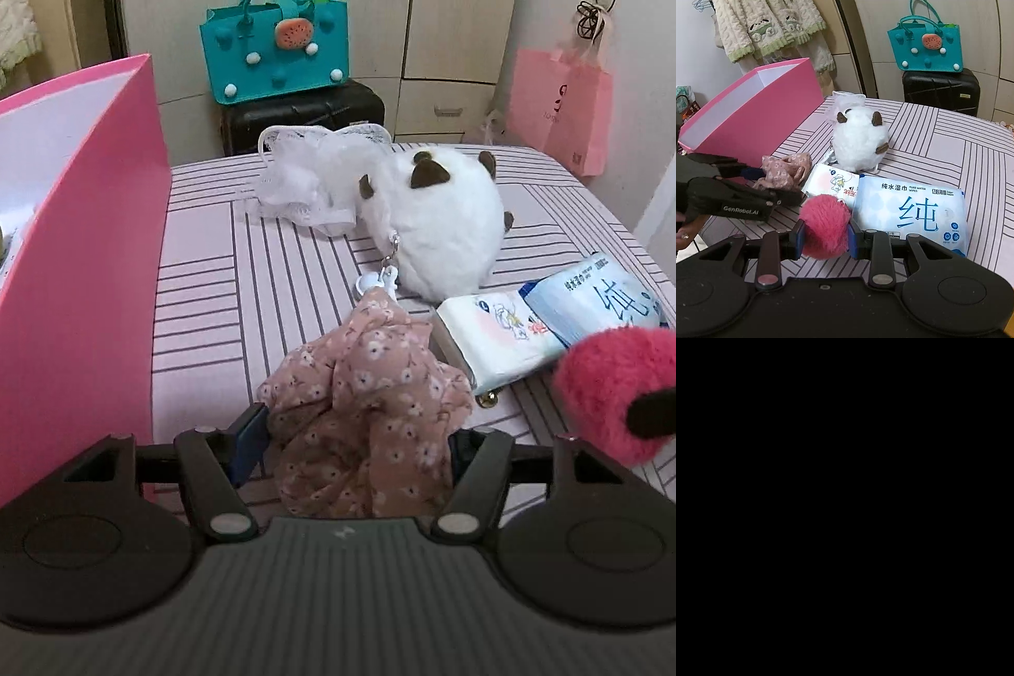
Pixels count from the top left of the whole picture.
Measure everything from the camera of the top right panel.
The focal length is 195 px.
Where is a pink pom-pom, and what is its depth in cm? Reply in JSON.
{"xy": [825, 226], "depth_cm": 12.9}
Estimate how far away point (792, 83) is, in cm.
32.4
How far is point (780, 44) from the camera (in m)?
0.774
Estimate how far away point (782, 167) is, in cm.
23.2
